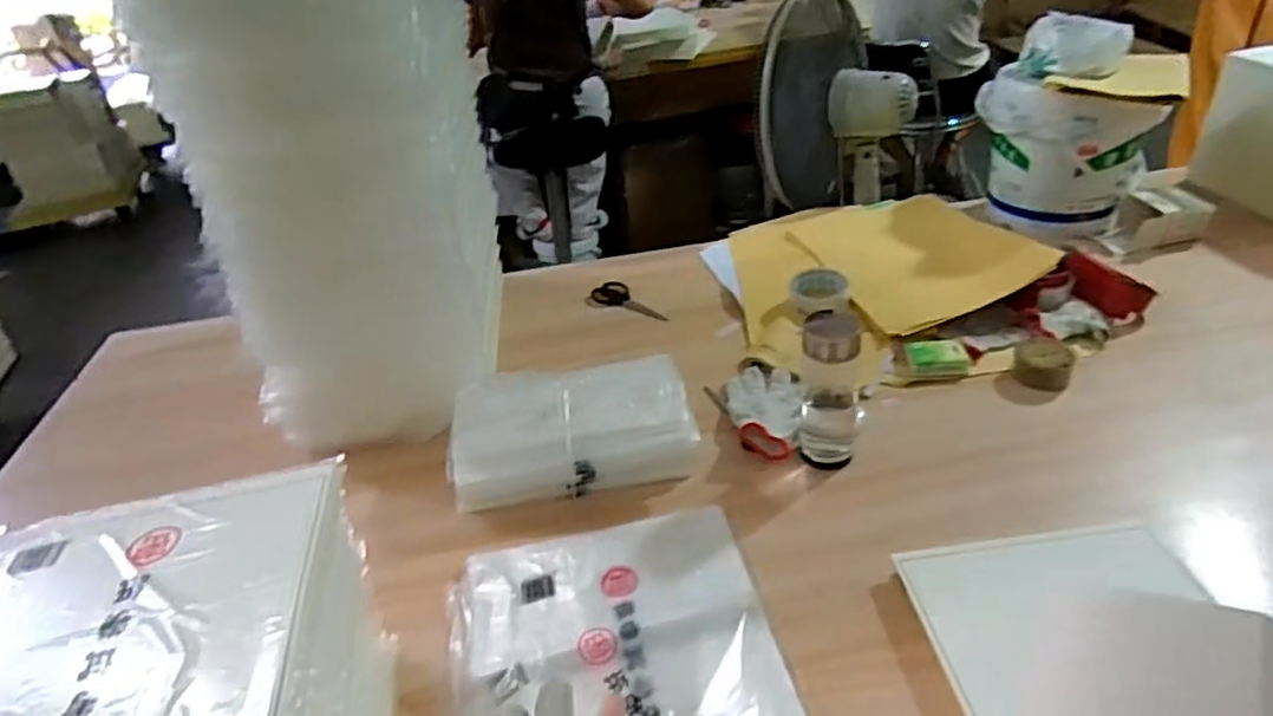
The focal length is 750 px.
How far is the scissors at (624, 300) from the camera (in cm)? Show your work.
Opposite edges: (588, 300), (669, 319)
Real size across the line of sight ≈ 14.4 cm
Apparent size = √((669 - 588)² + (319 - 300)²) = 83 px
Depth = focal length × real size / apparent size = 750 × 14.4 / 83 = 130.1 cm
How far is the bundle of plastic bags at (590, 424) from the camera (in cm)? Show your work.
Opposite edges: (448, 449), (692, 409)
Real size across the line of sight ≈ 30.5 cm
Apparent size = √((692 - 448)² + (449 - 409)²) = 247 px
Depth = focal length × real size / apparent size = 750 × 30.5 / 247 = 92.6 cm
